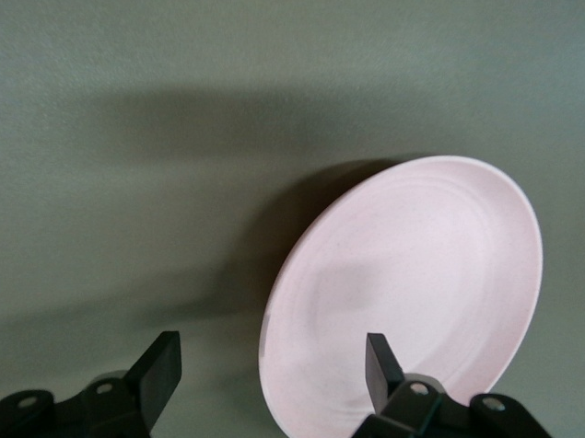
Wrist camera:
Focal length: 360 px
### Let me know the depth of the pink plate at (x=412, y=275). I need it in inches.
9.1 in.

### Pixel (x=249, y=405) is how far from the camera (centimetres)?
22.2 cm.

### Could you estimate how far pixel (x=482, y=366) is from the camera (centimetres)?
25.6 cm.

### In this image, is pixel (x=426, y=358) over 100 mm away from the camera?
Yep.

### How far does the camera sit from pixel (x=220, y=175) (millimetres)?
177 mm.

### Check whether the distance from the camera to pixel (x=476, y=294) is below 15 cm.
Nope.

